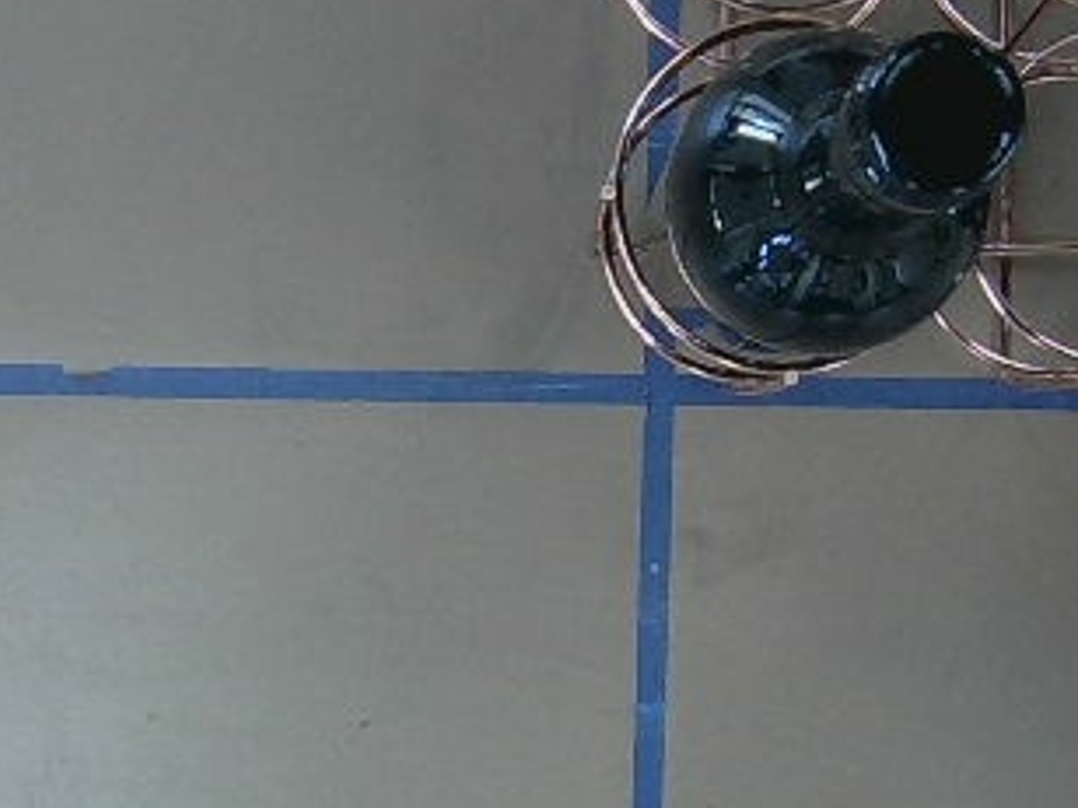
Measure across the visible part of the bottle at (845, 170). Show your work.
Actual size ≈ 6.9 cm
Edges: (845, 33), (845, 355)
Size in pixels = 355 − 33 = 322 px
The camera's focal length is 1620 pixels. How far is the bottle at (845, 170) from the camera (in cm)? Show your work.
Distance = focal length × actual size ÷ size in pixels = 1620 × 6.9 ÷ 322 = 34.7 cm
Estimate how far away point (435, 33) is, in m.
0.509
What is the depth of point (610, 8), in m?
0.509
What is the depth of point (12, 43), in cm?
50.8
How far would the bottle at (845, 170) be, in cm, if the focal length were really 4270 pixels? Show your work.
Distance = focal length × actual size ÷ size in pixels = 4270 × 6.9 ÷ 322 = 91.5 cm
